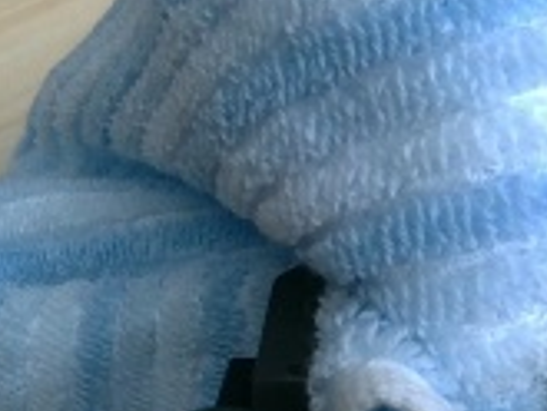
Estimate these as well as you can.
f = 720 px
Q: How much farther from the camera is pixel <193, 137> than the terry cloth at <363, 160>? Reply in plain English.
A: The depth gap between the terry cloth at <363, 160> and the farther pixel <193, 137> is 0.8 inches.
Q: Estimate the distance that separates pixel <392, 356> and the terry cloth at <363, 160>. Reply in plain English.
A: In the real scene, pixel <392, 356> and the terry cloth at <363, 160> are separated by 0.9 inches, point to point.
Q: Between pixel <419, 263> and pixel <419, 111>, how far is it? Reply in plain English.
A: Pixel <419, 111> and pixel <419, 263> sit about 0.7 inches from each other.
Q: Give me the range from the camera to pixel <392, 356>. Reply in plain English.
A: Pixel <392, 356> sits 3.2 inches from the camera.
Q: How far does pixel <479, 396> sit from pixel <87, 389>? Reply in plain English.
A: In the real scene, pixel <87, 389> and pixel <479, 396> are separated by 2.4 inches, point to point.
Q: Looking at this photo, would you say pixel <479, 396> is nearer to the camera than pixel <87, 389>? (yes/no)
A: yes
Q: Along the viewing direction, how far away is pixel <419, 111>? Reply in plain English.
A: Along the camera's viewing axis, pixel <419, 111> is 3.2 inches out.
